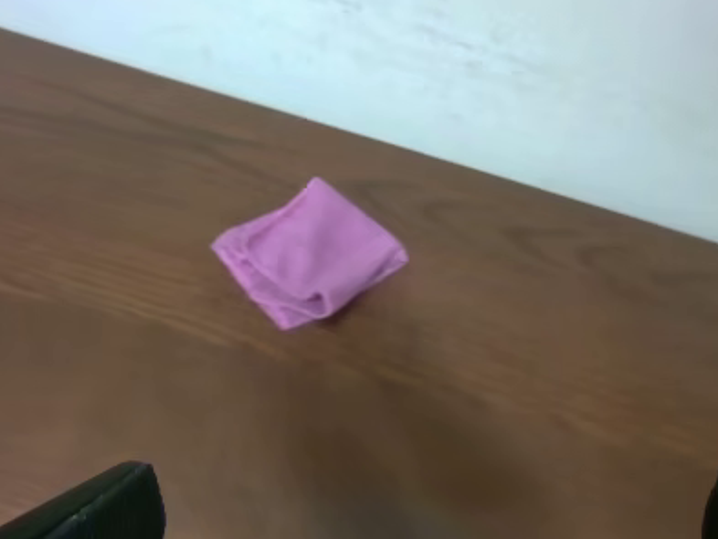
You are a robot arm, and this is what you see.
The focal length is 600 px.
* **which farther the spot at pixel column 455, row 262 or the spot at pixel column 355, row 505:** the spot at pixel column 455, row 262
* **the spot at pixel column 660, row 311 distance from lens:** 0.67 meters
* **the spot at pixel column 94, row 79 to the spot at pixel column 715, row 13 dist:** 0.71 meters
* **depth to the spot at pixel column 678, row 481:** 0.53 meters
